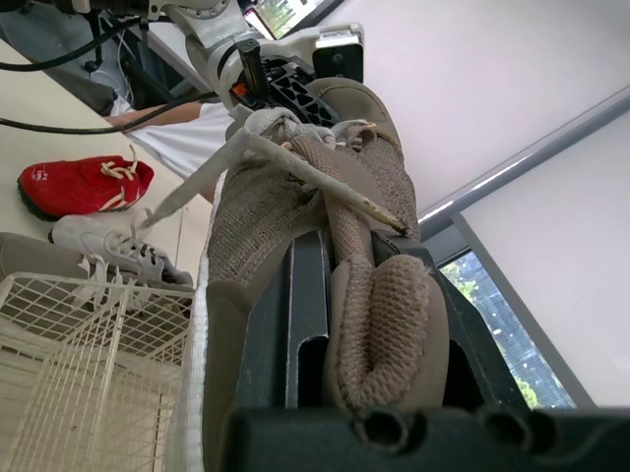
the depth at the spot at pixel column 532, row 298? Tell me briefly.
I'd say 877 mm.
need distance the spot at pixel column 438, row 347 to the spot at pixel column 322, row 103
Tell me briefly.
The distance is about 162 mm.
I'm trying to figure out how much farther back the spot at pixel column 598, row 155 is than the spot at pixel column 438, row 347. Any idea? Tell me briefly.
Just about 816 mm.
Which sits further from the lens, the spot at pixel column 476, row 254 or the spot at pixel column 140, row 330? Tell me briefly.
Looks like the spot at pixel column 476, row 254.
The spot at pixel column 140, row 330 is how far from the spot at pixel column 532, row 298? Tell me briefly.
About 840 mm apart.
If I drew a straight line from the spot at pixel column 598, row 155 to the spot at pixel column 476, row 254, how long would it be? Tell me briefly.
Just about 347 mm.
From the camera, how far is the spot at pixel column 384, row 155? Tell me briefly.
It's about 146 mm away.
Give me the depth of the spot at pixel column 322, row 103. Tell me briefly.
It's about 197 mm away.
